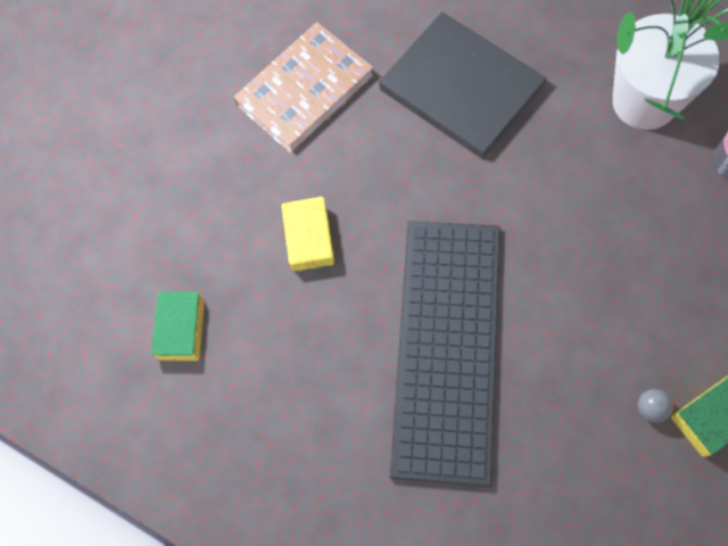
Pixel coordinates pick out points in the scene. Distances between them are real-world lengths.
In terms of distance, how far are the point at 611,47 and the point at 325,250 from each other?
21.35 inches

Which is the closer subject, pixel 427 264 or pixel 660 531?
pixel 660 531

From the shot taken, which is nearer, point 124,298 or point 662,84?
point 662,84

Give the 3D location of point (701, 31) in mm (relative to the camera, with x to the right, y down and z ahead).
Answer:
(455, -326, 1119)

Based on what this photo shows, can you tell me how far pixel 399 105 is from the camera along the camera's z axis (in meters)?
1.248

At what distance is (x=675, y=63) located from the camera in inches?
43.57

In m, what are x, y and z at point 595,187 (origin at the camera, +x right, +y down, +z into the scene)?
(0.332, -0.123, 1.186)

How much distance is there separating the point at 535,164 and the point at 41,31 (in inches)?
32.42

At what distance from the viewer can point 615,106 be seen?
120.8 centimetres

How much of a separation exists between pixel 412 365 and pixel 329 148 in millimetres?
357

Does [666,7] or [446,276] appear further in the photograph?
[666,7]

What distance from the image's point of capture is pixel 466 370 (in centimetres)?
109.7

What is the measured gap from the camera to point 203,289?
1175mm

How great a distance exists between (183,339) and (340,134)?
38.6 cm

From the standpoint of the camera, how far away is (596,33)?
1265 mm

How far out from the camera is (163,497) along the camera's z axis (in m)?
1.087

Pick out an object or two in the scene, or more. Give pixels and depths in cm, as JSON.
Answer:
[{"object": "book", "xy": [304, 87], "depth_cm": 124.0}, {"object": "ball", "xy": [655, 405], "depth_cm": 104.3}, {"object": "sponge", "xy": [178, 327], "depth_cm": 112.3}, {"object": "keyboard", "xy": [447, 355], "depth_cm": 110.8}]

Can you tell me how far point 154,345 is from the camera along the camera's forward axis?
1.117m
